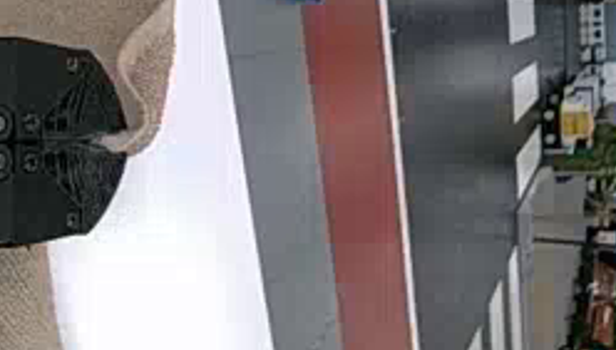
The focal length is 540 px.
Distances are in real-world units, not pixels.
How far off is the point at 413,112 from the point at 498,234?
8.957 feet

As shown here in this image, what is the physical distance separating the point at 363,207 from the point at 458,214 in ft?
5.87

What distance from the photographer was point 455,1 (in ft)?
13.74

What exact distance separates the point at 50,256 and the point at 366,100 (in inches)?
95.66

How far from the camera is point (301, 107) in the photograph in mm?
2184

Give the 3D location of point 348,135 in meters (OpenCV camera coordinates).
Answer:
(0.195, -0.192, 2.562)

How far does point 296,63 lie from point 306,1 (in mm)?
247

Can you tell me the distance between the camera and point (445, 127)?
394.3 centimetres

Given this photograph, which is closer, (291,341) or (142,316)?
(142,316)

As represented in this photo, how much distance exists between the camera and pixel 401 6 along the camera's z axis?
124.23 inches

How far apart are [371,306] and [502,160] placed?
140.27 inches

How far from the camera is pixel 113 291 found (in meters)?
0.43

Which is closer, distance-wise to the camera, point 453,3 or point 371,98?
point 371,98

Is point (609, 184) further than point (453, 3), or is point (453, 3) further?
point (609, 184)

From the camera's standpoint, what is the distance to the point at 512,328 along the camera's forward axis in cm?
608.4

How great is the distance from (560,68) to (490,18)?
5611mm

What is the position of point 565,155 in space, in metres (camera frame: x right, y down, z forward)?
(3.882, -0.307, 8.102)

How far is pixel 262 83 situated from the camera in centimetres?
193.9

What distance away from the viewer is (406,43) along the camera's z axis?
126.62 inches

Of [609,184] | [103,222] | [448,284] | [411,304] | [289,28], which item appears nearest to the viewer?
[103,222]

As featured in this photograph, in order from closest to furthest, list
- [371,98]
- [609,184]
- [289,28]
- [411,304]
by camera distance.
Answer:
[289,28] → [371,98] → [411,304] → [609,184]

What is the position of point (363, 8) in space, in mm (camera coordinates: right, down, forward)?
(285, -849, 2692)

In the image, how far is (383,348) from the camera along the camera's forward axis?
117.37 inches
